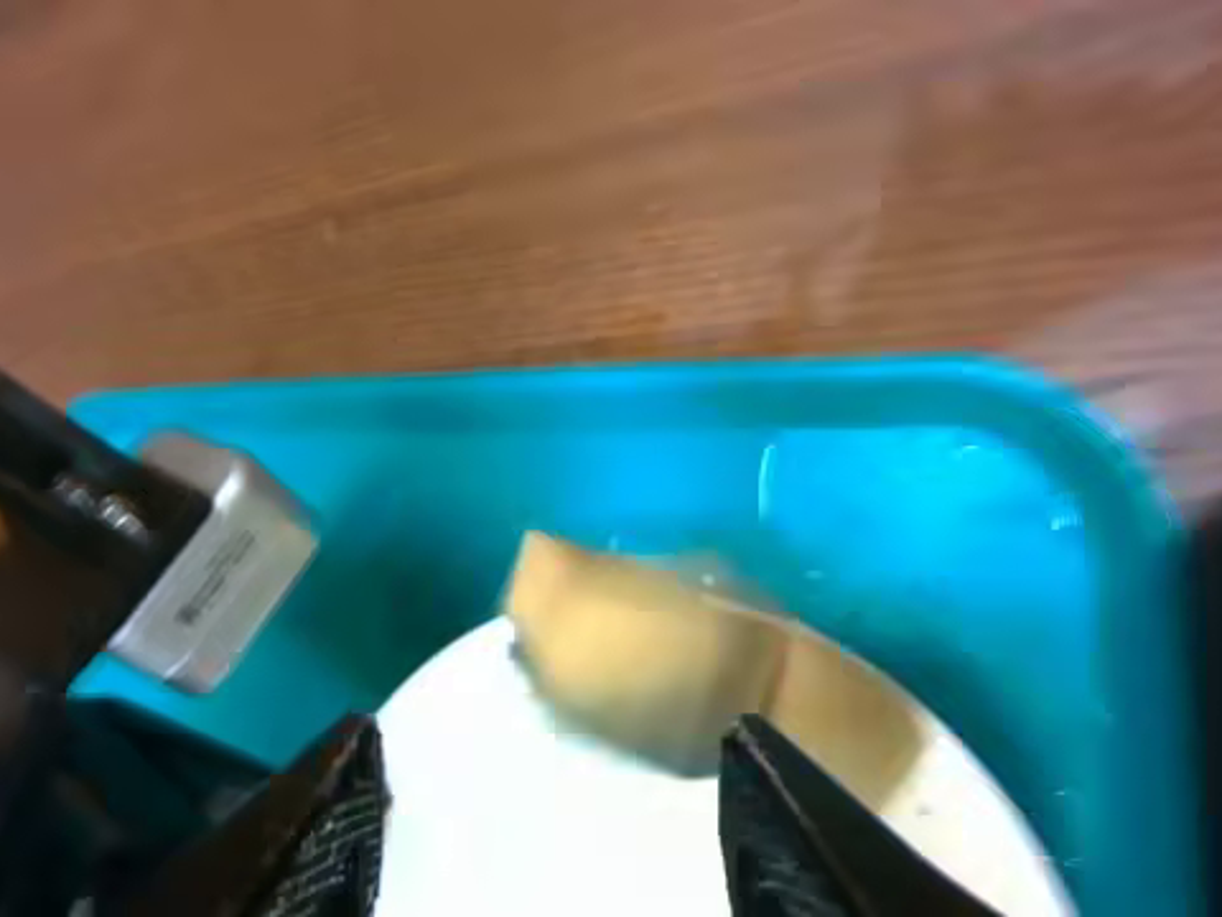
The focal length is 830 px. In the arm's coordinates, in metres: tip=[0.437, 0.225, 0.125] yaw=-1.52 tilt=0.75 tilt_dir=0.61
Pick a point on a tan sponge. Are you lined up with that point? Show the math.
Tan sponge: pixel (632, 668)
Spot straight below the gripper: (737, 695)
Offset right in the picture: about -0.022 m
Offset up in the picture: about 0.005 m
Picture right, in the arm's axes = (cos(yaw), sin(yaw)) = (cos(-1.52), sin(-1.52)) = (0.051, -0.999)
Picture up, in the arm's axes = (-sin(yaw), cos(yaw)) = (0.999, 0.051)
Move = offset right * picture right + offset up * picture up = -0.022 * (0.051, -0.999) + 0.005 * (0.999, 0.051) = (0.004, 0.022) m
New position = tip + move = (0.437, 0.225) + (0.004, 0.022) = (0.441, 0.247) m
Distance to move = sqrt(0.004^2 + 0.022^2) = 0.022 m
Lined up (within 0.02 m)? 0.022 >= 0.02, so no
